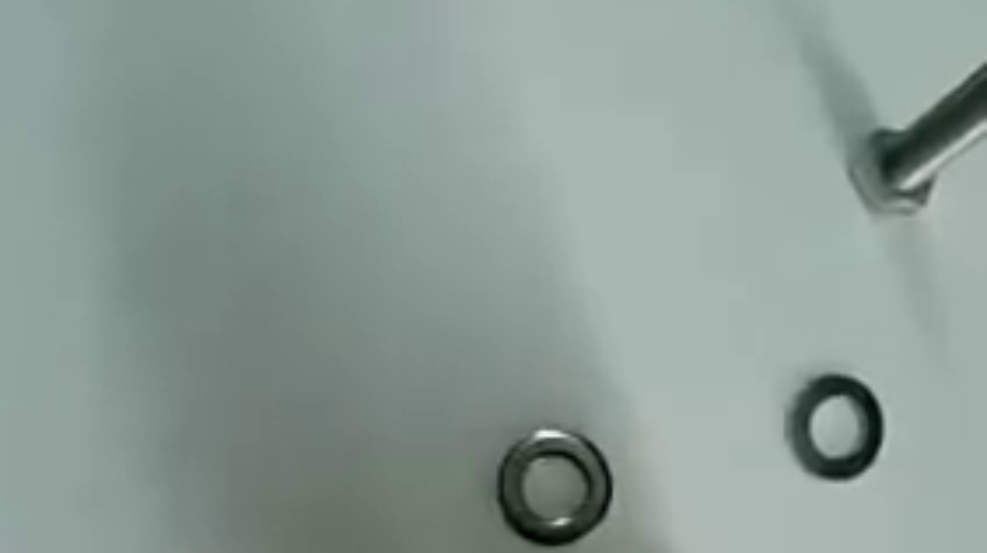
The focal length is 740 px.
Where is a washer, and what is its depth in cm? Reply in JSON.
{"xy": [544, 446], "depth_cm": 12.7}
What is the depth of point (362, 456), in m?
0.128
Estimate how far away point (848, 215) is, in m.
0.130
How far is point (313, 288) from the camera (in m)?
0.130
